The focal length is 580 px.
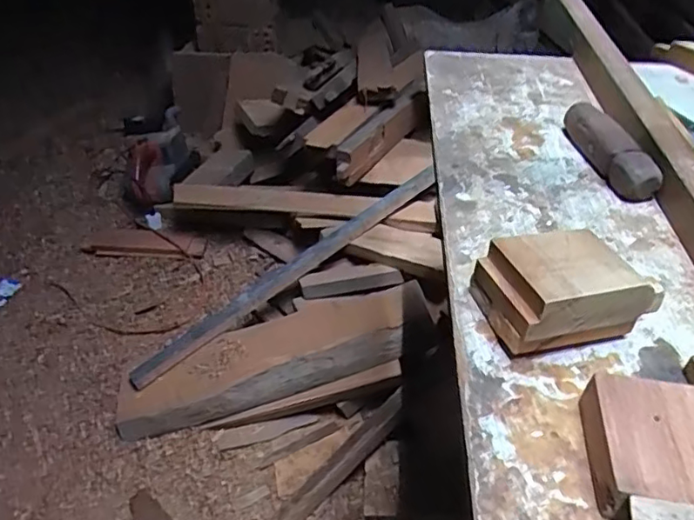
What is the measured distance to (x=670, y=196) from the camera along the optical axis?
0.577 m

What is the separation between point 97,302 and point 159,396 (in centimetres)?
40.4

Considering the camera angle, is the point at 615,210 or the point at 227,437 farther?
the point at 227,437

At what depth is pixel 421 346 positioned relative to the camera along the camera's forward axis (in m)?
1.195

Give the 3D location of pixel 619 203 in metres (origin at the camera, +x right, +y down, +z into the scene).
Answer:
(0.291, -0.061, 0.619)

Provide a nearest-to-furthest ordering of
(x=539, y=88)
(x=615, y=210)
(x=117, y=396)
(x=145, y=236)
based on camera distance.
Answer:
1. (x=615, y=210)
2. (x=539, y=88)
3. (x=117, y=396)
4. (x=145, y=236)

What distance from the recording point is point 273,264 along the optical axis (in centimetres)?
156.1

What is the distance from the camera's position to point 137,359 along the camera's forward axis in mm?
1327

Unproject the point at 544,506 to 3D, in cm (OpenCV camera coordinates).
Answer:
(12.4, 15.5, 36.5)

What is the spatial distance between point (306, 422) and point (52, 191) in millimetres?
1194

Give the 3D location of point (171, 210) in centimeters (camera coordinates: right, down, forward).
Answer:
(-48.9, -13.9, 161.2)

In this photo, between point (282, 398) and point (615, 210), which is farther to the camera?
point (282, 398)

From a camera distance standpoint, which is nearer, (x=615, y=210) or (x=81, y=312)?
(x=615, y=210)

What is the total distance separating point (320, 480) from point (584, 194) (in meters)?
0.730

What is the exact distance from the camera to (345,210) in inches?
58.84

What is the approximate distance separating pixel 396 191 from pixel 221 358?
61.3cm

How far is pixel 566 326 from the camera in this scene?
43.1 centimetres

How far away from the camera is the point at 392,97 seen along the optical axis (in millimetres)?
1655

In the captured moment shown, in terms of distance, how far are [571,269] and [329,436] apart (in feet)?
2.900

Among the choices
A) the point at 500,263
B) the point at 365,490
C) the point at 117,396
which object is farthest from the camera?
the point at 117,396

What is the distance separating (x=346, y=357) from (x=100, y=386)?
1.843 ft

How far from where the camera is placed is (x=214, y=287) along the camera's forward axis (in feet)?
4.978

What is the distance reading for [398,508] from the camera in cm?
107.5
